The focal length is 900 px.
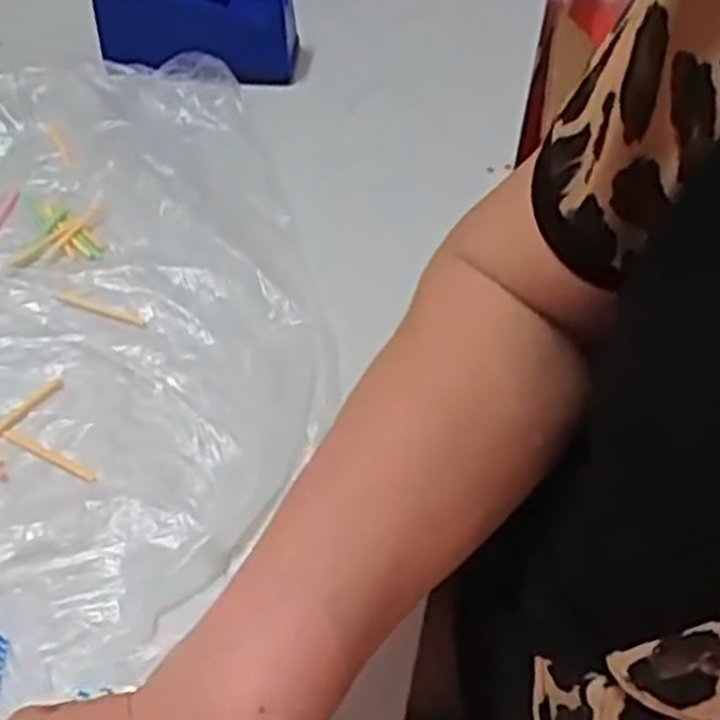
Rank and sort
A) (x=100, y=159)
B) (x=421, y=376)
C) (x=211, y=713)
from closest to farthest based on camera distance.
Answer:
1. (x=211, y=713)
2. (x=421, y=376)
3. (x=100, y=159)

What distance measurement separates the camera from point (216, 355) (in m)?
0.527

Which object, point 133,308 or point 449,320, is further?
point 133,308

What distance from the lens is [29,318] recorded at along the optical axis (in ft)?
1.782

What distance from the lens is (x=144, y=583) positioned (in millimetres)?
415

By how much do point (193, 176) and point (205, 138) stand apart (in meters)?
0.048

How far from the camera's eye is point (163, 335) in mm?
541

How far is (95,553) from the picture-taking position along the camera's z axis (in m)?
0.423

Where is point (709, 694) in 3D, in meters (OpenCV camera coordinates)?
(0.101, 0.097, 0.261)

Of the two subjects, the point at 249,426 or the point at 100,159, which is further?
the point at 100,159

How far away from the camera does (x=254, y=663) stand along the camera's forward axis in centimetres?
27.1

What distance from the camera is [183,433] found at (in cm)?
48.7

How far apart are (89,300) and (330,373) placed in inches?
6.29

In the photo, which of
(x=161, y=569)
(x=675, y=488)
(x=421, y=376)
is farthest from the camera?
(x=675, y=488)

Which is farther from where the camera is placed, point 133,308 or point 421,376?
point 133,308

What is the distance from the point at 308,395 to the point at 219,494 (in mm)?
83

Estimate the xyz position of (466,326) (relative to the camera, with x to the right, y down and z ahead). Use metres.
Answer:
(0.039, -0.011, 0.346)

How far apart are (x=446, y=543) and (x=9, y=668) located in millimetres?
214

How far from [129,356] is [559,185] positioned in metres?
0.295

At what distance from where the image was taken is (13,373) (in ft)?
1.688

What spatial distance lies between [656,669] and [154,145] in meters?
0.485

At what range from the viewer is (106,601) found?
405 millimetres

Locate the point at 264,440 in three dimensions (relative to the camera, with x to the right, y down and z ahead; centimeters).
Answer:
(-5.2, 4.4, 48.2)
